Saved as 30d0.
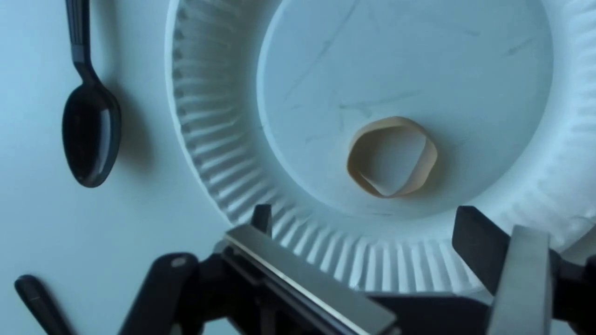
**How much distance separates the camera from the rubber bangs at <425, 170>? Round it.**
18cm.

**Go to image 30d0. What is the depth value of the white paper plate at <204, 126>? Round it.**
18cm.

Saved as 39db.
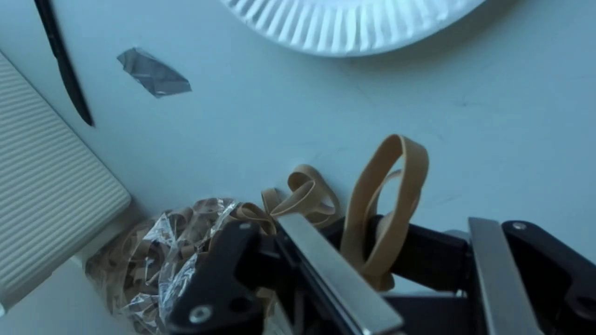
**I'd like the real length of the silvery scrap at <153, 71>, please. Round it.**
6cm.

